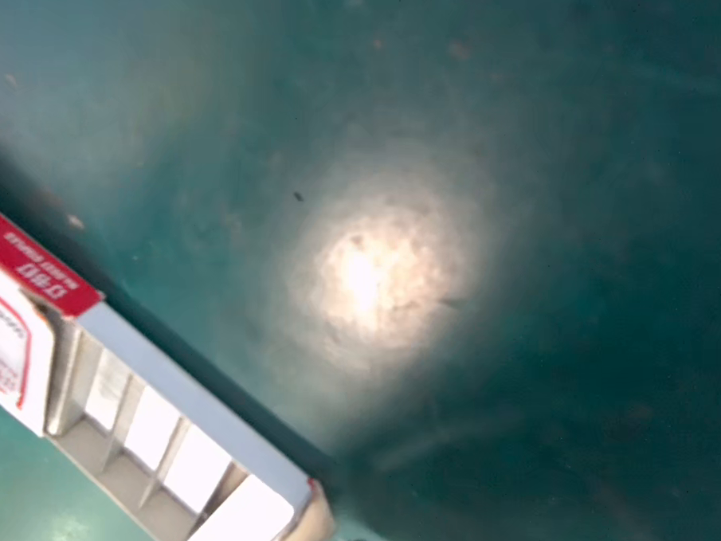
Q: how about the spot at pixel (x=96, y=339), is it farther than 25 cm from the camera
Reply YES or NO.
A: NO.
